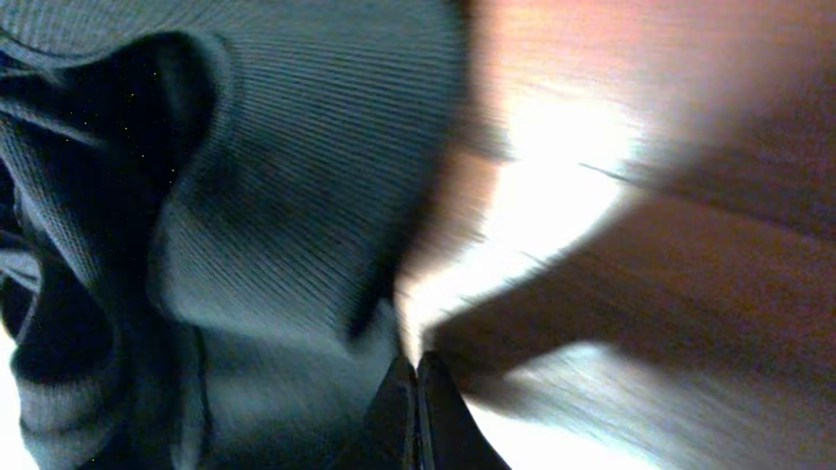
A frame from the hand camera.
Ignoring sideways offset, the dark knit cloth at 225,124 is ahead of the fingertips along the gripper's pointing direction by 0.031 m.
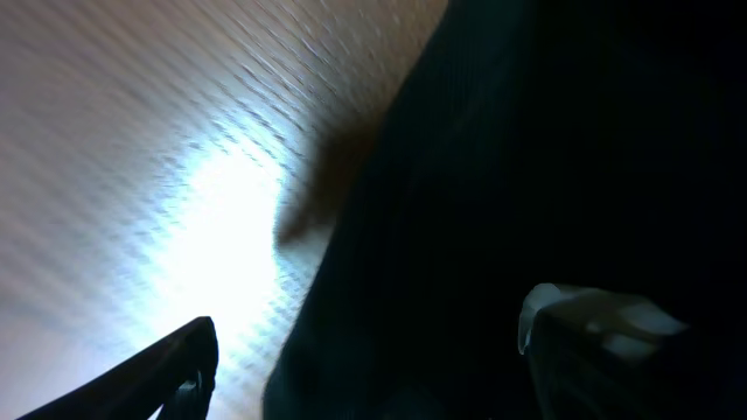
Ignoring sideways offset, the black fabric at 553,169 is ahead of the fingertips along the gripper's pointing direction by 0.030 m.
